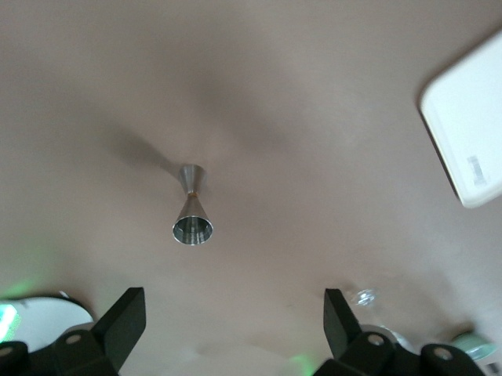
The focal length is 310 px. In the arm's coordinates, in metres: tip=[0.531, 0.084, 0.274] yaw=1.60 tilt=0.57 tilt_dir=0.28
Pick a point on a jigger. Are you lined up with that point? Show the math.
Jigger: pixel (192, 215)
Where the gripper would land: (207, 111)
Offset right in the image ≈ -0.031 m
Offset up in the image ≈ -0.083 m
Image right, in the arm's axes = (cos(yaw), sin(yaw)) = (cos(1.60), sin(1.60)) = (-0.029, 1.000)
Image up, in the arm's axes = (-sin(yaw), cos(yaw)) = (-1.000, -0.029)
Move = offset right × image right + offset up × image up = -0.031 × (-0.029, 1.000) + (-0.083) × (-1.000, -0.029) = (0.084, -0.029) m
Goal = tip + move = (0.531, 0.084) + (0.084, -0.029) = (0.615, 0.055) m
Length of the move = √(0.084² + (-0.029)²) = 0.089 m
Lined up (within 0.02 m)? 0.089 ≥ 0.02, so no
